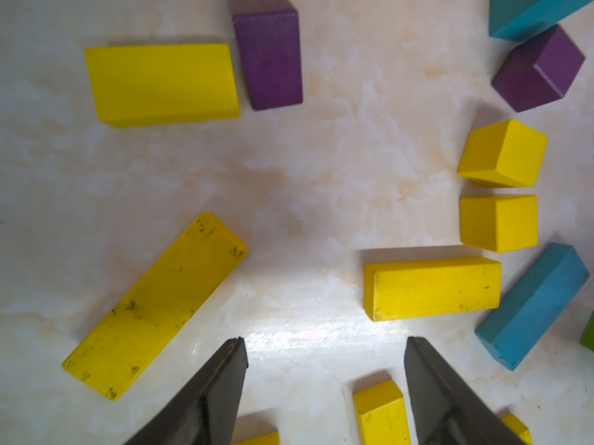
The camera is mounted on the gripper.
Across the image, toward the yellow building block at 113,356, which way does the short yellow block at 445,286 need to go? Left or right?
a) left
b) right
a
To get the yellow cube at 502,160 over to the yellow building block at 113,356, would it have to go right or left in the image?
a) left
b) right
a
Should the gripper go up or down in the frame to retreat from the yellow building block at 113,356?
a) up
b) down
a
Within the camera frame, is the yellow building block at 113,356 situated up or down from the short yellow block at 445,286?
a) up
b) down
b
